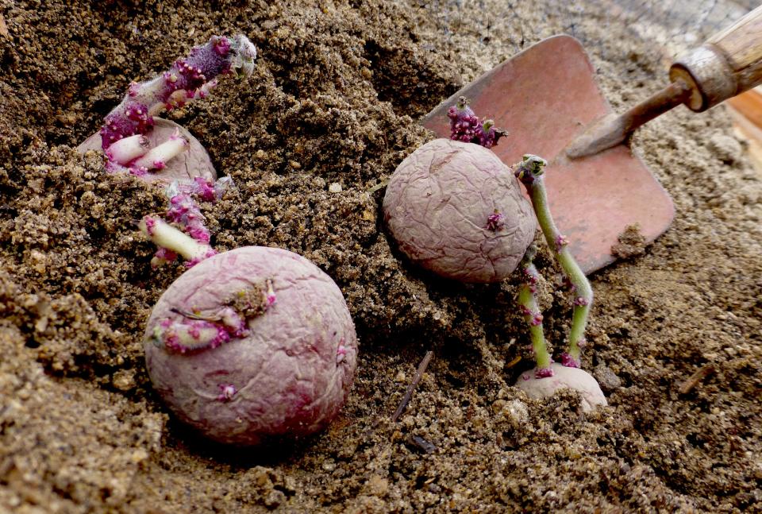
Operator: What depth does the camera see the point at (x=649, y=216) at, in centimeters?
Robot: 31.8
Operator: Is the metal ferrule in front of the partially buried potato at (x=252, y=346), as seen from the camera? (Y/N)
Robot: N
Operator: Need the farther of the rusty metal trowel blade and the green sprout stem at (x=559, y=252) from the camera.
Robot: rusty metal trowel blade
